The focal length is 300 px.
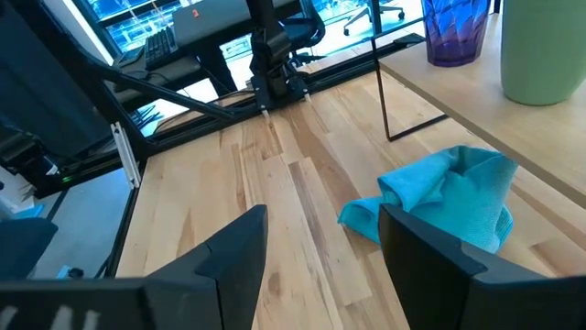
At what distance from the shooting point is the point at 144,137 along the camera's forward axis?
737mm

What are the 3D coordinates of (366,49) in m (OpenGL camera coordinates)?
(0.193, 0.332, -0.837)

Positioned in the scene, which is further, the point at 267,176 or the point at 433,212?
the point at 267,176

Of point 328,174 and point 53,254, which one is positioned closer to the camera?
point 328,174

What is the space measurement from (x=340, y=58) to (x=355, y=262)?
2.082ft

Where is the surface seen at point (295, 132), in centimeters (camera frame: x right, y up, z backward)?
(-0.7, 7.5, -65.1)

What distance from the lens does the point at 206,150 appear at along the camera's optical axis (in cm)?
70.2

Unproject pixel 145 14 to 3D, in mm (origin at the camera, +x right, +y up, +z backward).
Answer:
(-1878, 1870, -3612)

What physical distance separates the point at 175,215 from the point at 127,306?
567 millimetres

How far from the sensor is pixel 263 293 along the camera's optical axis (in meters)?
0.389

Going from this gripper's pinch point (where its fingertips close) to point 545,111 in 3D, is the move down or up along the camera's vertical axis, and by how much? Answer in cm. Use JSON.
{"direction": "up", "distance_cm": 7.1}

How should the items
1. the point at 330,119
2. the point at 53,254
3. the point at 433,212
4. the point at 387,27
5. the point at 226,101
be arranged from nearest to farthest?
1. the point at 433,212
2. the point at 330,119
3. the point at 226,101
4. the point at 53,254
5. the point at 387,27

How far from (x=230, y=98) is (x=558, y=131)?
76.7 centimetres

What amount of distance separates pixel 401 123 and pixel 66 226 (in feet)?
8.768

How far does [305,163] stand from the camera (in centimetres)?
56.3

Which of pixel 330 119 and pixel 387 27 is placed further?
pixel 387 27

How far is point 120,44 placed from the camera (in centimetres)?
361.1

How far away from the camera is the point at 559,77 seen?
0.258m

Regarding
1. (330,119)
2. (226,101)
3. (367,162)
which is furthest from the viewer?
(226,101)

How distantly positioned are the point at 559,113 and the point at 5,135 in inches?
38.83

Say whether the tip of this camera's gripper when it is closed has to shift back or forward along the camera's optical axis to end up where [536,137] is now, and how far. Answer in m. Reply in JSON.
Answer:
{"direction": "forward", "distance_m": 0.147}

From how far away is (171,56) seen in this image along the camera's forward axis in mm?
1111

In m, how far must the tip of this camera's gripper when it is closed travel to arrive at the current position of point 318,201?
0.376

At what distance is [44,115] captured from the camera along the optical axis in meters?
2.619

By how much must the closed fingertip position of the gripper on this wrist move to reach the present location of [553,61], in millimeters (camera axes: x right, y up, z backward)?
(205, 107, -140)

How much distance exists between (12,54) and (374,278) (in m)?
3.364

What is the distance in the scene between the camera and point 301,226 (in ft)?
1.486
